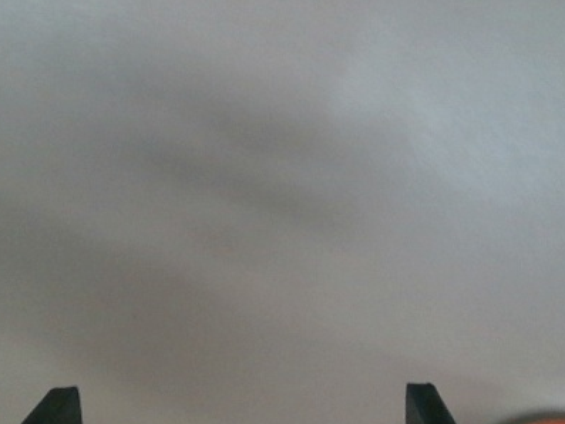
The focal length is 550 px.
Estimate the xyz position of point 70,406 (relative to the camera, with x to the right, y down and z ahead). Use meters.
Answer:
(-0.055, 0.050, 0.143)

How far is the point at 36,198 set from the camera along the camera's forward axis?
0.53 meters

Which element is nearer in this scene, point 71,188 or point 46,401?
point 46,401

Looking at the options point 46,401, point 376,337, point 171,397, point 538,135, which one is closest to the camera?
point 46,401

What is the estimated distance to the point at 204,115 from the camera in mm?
487

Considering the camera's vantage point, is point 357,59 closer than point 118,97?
Yes

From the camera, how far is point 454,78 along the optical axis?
0.45 metres

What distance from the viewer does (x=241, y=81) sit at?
0.48m

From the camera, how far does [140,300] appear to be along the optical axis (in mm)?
529

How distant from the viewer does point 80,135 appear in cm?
51.0

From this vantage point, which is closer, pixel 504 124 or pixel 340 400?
pixel 504 124

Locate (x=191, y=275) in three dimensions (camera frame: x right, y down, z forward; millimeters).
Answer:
(-85, 59, 515)

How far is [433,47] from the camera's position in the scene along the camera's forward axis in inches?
17.46

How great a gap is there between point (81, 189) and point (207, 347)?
0.19 m

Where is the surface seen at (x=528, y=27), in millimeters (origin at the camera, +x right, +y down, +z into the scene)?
(195, -146, 429)

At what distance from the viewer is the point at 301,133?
0.47 meters

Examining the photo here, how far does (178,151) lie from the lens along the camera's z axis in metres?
0.50

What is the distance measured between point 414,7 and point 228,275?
282mm

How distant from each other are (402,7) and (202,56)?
173 millimetres

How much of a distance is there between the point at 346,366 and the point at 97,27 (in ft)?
1.25

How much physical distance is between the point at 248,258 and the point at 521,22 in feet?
0.99

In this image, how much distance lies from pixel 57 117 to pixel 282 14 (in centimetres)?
23.0

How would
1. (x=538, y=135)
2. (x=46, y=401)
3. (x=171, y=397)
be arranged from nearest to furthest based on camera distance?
(x=46, y=401) → (x=538, y=135) → (x=171, y=397)
